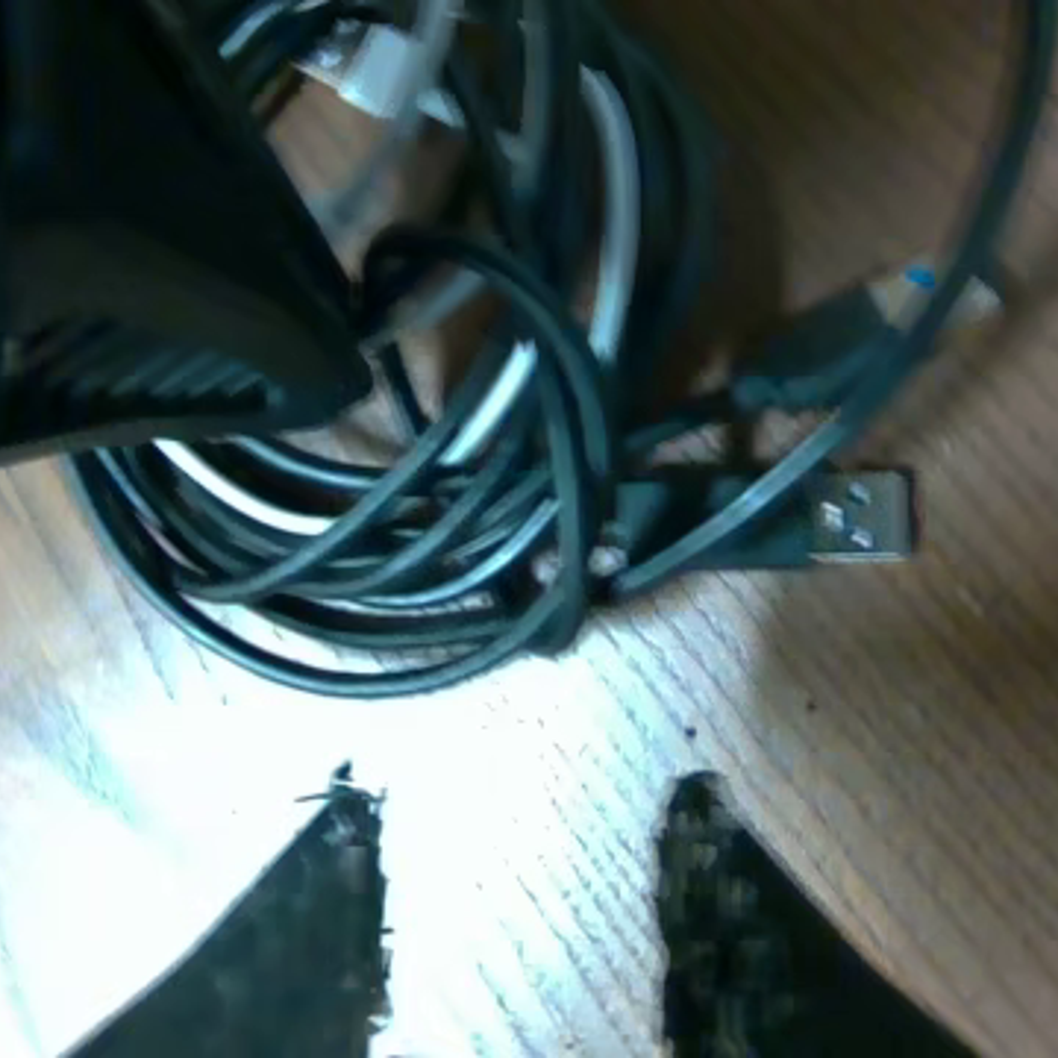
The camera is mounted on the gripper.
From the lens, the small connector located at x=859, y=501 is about 14 cm away.
